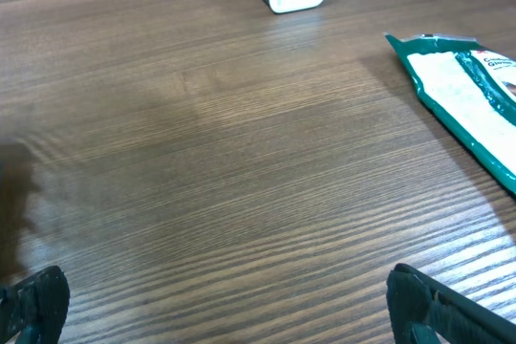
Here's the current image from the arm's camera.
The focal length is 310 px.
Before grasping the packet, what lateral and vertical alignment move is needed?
9.6 inches to the right, then 0.6 inches up
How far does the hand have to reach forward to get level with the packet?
about 9.6 inches
